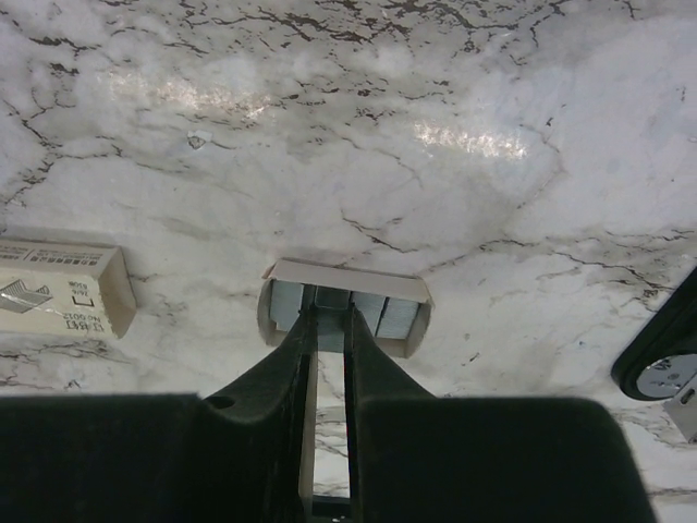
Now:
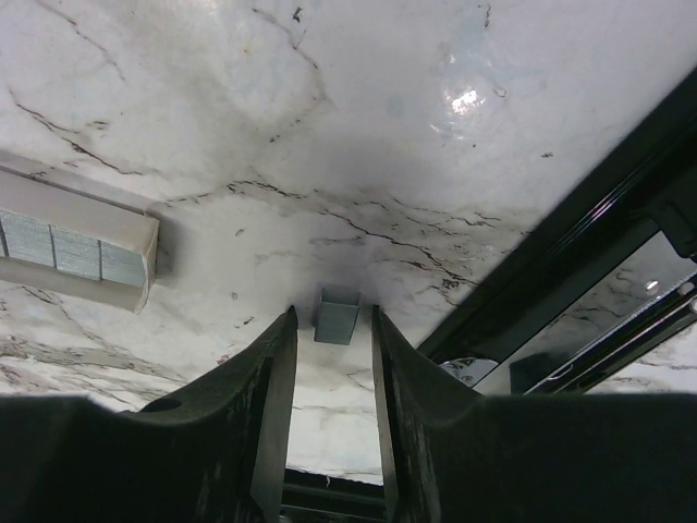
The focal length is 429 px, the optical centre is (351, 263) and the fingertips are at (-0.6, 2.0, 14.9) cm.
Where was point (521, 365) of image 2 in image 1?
out of view
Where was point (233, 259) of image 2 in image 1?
[473, 305]
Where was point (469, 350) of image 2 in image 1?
[675, 349]
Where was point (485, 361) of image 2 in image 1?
[691, 356]
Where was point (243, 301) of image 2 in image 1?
[473, 340]
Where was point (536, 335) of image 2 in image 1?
out of view
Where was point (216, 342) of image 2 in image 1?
[443, 382]
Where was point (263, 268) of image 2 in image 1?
[495, 308]
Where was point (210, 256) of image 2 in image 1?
[455, 305]
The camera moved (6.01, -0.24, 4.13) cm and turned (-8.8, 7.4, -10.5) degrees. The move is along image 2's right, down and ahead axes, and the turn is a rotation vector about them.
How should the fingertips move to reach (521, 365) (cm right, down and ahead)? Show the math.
In image 1: out of view, so can't triangulate
Estimated depth: about 13.9 cm
Right of the camera = (x - centre x) * depth / focal length = (521 - 351) * 13.9 / 429 = 5.5 cm
Down from the camera = (y - centre y) * depth / focal length = (365 - 263) * 13.9 / 429 = 3.3 cm
From the fingertips = (right, down, depth) - fingertips = (5.5, 3.3, 13.9) - (-0.6, 2.0, 14.9) = (6.1, 1.3, -1.0) cm
Would closing now pinch that exact spot? no
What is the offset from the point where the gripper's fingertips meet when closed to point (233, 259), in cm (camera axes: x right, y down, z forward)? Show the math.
In image 1: (473, 305)
Lens distortion: small
Corrected for the turn = (473, 305) rotated by (8.8, -7.4, 10.5) degrees = (411, 255)
Disparity in x = 411 - 233 = 178 px
Pixels from centre = 411 - 351 = 60 px
Depth = (focal length * move right - pixels from centre * move ahead) / disparity = (429 * 6.01 - 60 * 4.13) / 178 = (2578.29 - 247.8) / 178 = 2330.49 / 178 = 13.1 cm
Right of the camera = (x - centre x) * depth / focal length = (233 - 351) * 13.1 / 429 = -3.6 cm
Down from the camera = (y - centre y) * depth / focal length = (259 - 263) * 13.1 / 429 = -0.1 cm
From the fingertips = (right, down, depth) - fingertips = (-3.6, -0.1, 13.1) - (-0.6, 2.0, 14.9) = (-3.0, -2.1, -1.8) cm
Would closing now pinch that exact spot? no
